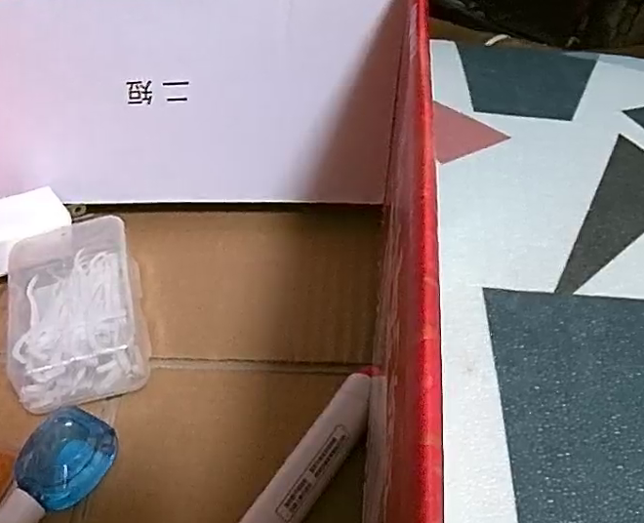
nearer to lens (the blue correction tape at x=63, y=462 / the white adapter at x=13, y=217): The blue correction tape.
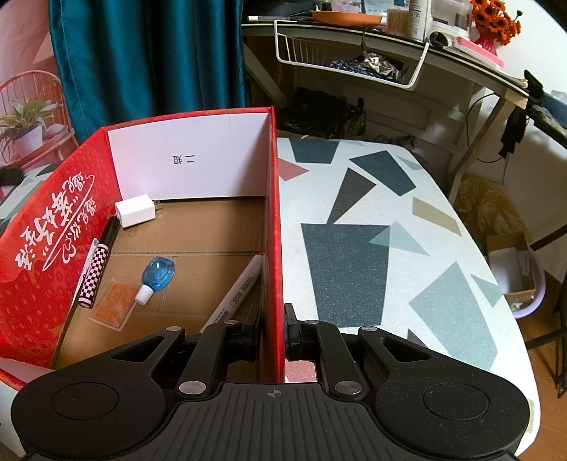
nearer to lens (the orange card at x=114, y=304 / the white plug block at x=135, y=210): The orange card.
